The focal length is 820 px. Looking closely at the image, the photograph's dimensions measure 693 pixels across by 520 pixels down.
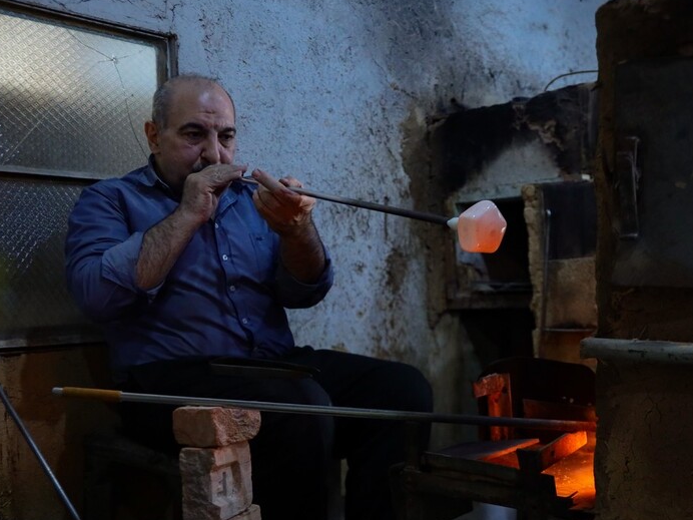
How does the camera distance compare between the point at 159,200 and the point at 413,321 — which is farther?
the point at 413,321

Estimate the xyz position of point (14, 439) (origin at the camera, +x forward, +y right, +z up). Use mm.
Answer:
(2658, -1063, -575)

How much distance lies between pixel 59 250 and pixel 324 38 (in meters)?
1.55

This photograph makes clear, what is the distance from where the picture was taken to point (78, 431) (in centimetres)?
282

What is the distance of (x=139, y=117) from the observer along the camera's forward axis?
122 inches

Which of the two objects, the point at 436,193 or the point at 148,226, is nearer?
the point at 148,226

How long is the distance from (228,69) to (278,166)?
440 millimetres

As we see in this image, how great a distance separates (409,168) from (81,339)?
75.8 inches

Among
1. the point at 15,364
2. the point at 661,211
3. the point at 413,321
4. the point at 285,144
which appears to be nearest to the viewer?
the point at 661,211

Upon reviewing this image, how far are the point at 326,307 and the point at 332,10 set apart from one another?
52.4 inches

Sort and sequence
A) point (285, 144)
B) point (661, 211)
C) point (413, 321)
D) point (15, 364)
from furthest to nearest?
point (413, 321), point (285, 144), point (15, 364), point (661, 211)

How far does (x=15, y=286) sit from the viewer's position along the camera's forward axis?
271 centimetres

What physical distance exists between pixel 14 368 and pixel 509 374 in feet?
5.13

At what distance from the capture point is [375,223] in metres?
3.97

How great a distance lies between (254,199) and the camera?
261 cm

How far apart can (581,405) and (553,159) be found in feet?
5.70

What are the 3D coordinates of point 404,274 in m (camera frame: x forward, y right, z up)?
(4.12, 0.29, -0.07)

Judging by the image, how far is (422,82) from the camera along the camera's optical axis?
4.23 metres

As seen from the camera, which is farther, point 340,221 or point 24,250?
point 340,221

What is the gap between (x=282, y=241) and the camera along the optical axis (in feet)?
9.08

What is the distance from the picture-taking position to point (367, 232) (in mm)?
3917

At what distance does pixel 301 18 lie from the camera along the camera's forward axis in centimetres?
358

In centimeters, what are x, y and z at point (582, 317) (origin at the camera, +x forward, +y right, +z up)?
(340, 99, -24)
